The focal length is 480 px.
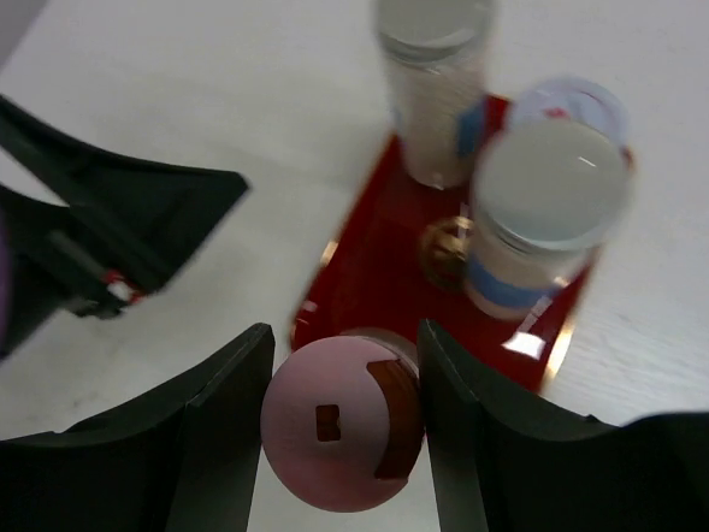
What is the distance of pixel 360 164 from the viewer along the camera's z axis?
1.226 ft

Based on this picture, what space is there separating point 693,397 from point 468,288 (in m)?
0.152

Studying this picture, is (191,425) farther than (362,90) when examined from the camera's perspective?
No

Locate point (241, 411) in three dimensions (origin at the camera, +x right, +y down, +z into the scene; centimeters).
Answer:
(-2.5, 3.2, 10.6)

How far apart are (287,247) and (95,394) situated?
0.184m

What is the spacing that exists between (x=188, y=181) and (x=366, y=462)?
188 millimetres

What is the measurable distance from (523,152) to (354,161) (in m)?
0.200

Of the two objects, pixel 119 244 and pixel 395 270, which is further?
pixel 395 270

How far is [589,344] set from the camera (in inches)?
11.98

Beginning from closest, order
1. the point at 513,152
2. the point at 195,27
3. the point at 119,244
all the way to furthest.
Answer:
the point at 513,152
the point at 119,244
the point at 195,27

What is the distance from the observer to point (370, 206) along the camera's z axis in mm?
360

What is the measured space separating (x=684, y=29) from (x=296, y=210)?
0.327 m

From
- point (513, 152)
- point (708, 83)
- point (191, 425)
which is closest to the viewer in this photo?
point (191, 425)

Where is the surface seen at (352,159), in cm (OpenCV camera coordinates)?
(-0.2, -8.4, 37.7)

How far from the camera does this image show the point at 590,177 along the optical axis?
0.598 feet

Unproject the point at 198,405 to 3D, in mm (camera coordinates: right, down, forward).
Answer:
(-28, 25, 84)

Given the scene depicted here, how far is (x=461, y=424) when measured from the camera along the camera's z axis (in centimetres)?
7.9

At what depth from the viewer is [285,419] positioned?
0.111 meters

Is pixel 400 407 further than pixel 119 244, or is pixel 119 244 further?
pixel 119 244

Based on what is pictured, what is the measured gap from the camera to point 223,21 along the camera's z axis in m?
0.446

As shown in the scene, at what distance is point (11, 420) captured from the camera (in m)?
0.366

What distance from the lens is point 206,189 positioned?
0.250 m

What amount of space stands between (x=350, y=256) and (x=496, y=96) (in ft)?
0.533
